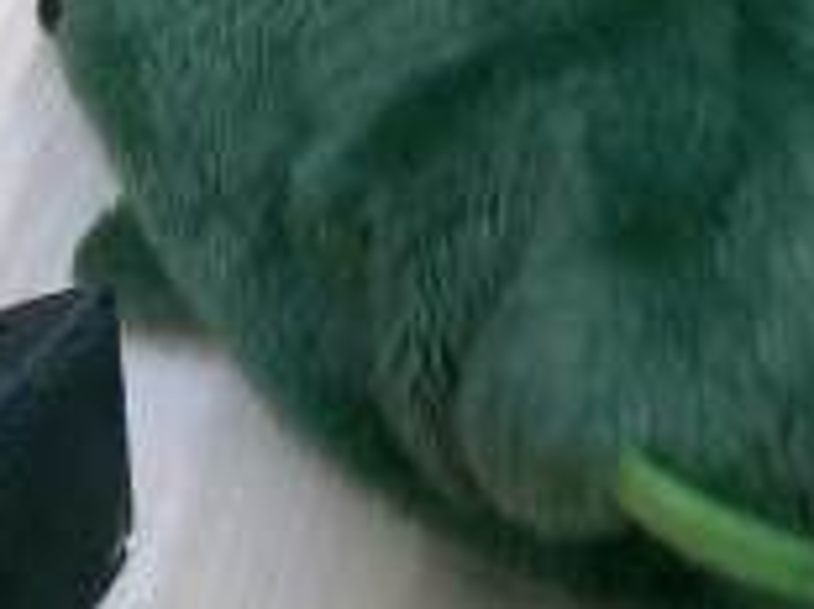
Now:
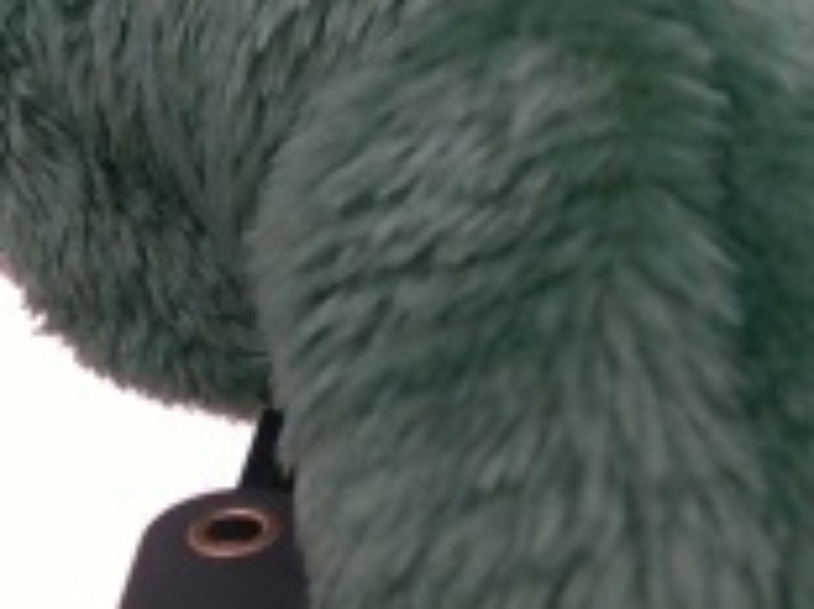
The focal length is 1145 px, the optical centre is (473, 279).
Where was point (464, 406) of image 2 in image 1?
moved
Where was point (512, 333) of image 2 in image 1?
moved
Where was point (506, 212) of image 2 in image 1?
moved
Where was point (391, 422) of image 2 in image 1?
moved
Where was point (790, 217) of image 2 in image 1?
moved
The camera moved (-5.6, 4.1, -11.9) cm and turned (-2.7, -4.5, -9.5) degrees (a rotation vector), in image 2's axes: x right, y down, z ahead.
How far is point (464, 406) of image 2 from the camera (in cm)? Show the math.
In image 1: it moved, so can't triangulate
Depth by eye ≈ 6.6 cm
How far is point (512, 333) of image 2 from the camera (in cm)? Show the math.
In image 1: it moved, so can't triangulate
Depth by eye ≈ 6.5 cm
